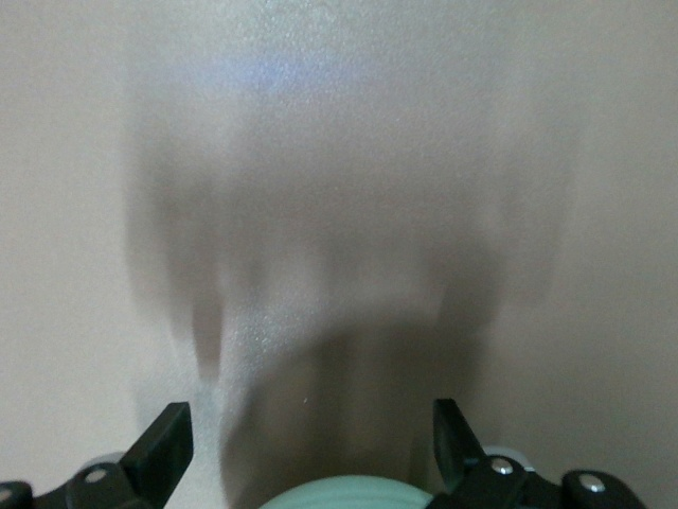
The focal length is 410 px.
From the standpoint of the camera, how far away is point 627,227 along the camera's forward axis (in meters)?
0.150

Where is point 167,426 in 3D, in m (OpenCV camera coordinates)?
(-0.055, 0.054, 0.129)

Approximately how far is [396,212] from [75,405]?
148 millimetres

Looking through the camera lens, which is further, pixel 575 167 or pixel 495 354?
pixel 495 354

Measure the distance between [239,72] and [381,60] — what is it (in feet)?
0.149

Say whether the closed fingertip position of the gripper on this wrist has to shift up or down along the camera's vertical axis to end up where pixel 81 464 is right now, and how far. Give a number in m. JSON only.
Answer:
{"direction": "down", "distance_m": 0.028}

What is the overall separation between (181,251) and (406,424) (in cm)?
11.4

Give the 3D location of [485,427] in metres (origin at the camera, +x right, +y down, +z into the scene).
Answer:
(0.062, 0.073, 0.174)

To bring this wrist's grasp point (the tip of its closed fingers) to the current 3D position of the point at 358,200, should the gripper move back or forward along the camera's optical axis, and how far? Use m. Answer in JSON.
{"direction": "back", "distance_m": 0.020}

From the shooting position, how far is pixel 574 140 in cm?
14.0

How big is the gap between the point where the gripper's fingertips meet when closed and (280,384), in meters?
0.016

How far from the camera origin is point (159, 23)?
124 mm

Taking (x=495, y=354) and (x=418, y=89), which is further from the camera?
(x=495, y=354)

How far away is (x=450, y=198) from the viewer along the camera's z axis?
14.4 centimetres

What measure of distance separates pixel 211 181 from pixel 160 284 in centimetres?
4.3

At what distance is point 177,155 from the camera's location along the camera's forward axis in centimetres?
13.6

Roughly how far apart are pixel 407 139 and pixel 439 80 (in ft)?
0.069

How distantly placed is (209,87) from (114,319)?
3.60 inches

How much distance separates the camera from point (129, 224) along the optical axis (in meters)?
0.142

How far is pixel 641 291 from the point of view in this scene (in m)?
0.158

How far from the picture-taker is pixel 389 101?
0.134m

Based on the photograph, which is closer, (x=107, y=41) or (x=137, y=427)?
(x=107, y=41)

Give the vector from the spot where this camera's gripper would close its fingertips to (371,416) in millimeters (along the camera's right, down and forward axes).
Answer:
(23, 7, 6)

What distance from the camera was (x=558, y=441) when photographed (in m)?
0.178

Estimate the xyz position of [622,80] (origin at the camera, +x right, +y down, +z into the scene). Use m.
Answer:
(0.093, -0.058, 0.134)
